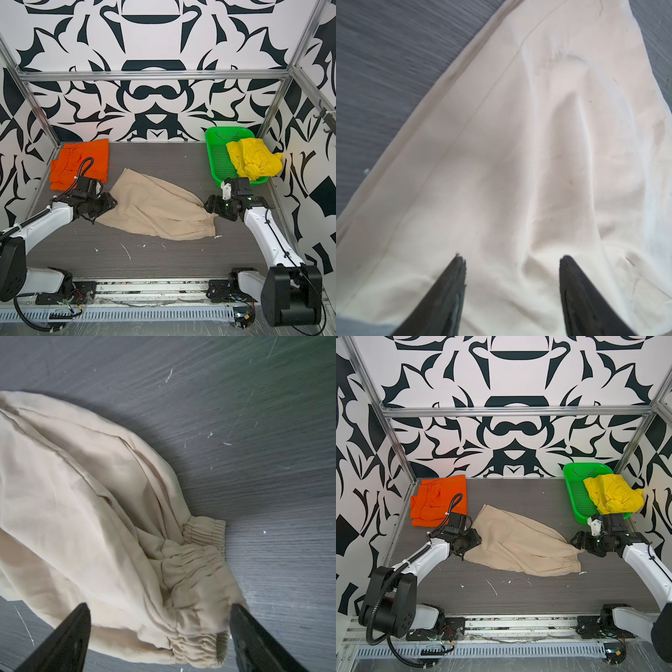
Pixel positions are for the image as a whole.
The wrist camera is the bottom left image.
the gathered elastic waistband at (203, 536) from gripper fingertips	8.8 centimeters.
